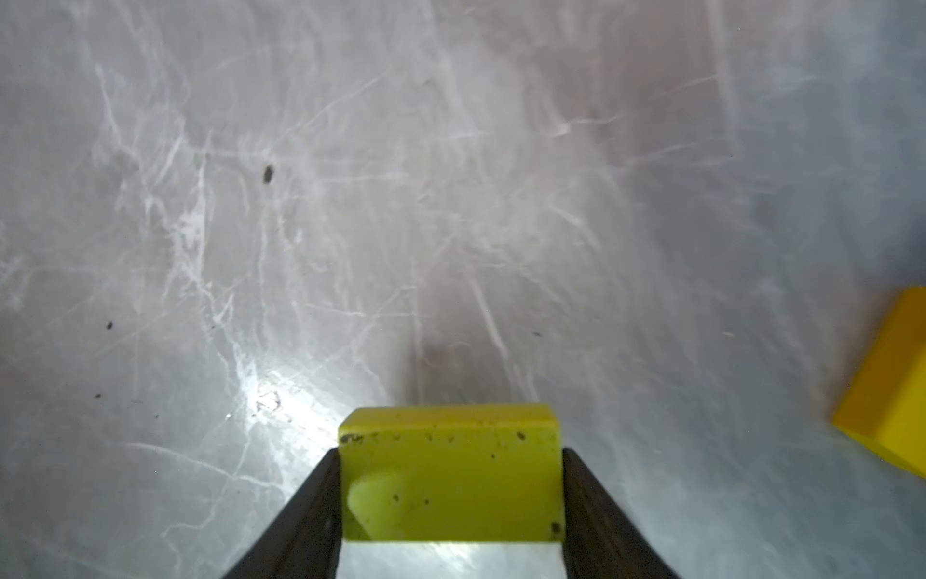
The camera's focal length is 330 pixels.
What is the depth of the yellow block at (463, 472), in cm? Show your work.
Actual size ≈ 5.9 cm
Edges: (341, 472), (562, 472)
Size in the image = 562 - 341 = 221 px
Distance from the camera = focal length * actual size / size in the image = 330 * 5.9 / 221 = 8.8 cm
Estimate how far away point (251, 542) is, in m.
0.128
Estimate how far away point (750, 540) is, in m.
0.129
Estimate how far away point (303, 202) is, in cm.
12.8
